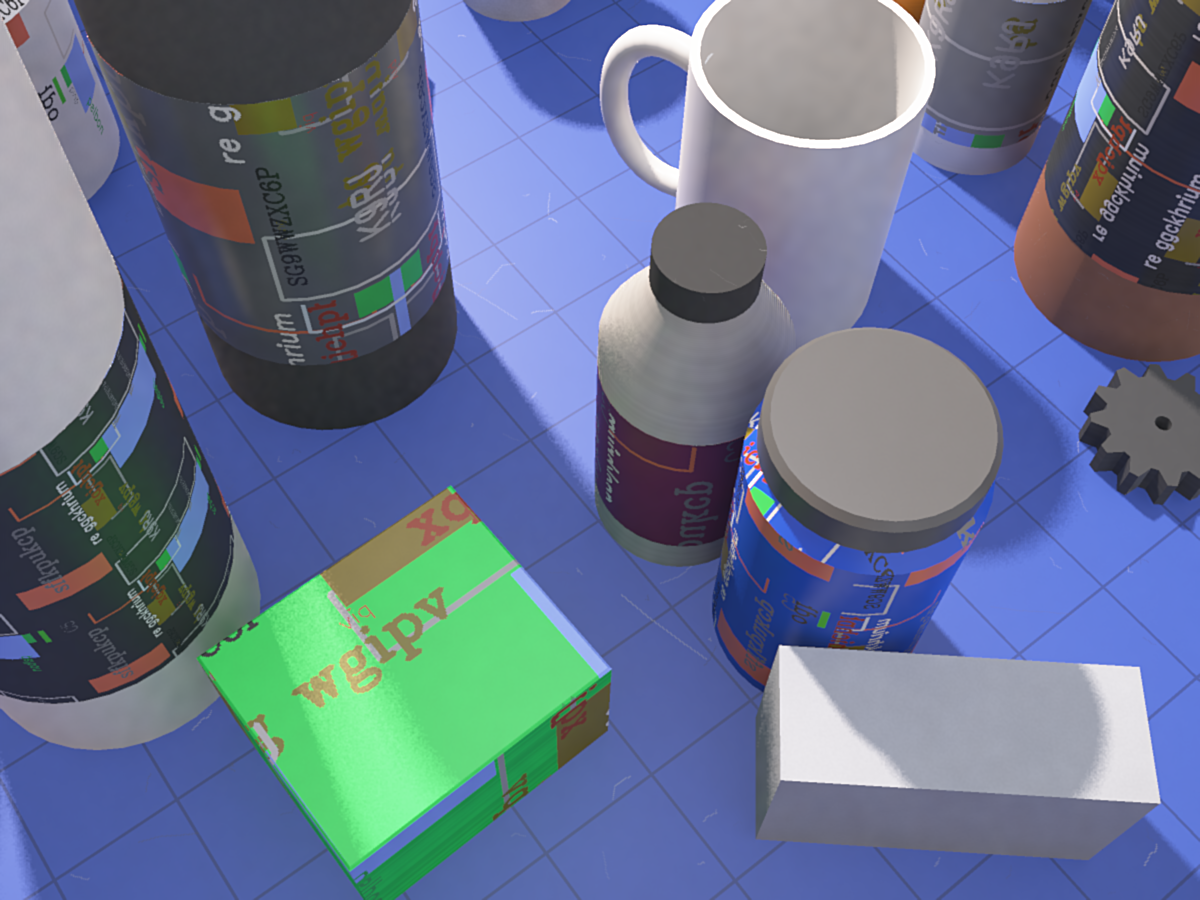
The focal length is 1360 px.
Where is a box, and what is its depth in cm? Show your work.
Pixel: (412, 693)
Opposite edges: (283, 787), (548, 597)
Apparent size = √((548 − 283)² + (787 − 597)²) = 326 px
Actual size ≈ 8.7 cm
Depth = focal length × actual size / apparent size = 1360 × 8.7 / 326 = 36.3 cm
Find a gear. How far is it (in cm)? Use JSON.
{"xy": [1146, 433], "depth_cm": 46.2}
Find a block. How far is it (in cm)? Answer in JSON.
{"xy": [951, 753], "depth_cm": 35.8}
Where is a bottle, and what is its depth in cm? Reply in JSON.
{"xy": [684, 383], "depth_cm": 36.6}
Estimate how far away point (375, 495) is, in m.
0.460
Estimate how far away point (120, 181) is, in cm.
53.0
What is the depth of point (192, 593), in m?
0.376
